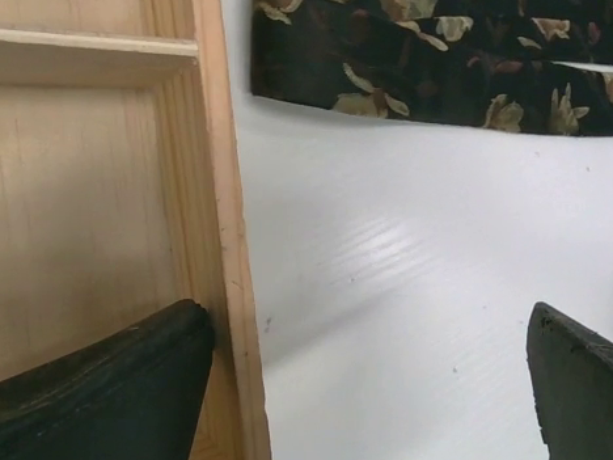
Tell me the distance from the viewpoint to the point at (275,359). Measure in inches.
7.9in
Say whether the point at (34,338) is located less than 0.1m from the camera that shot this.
no
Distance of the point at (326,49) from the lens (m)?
0.178m
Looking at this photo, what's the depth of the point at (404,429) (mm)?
226mm
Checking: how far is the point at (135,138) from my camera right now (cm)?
16.8cm
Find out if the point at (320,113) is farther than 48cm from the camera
no
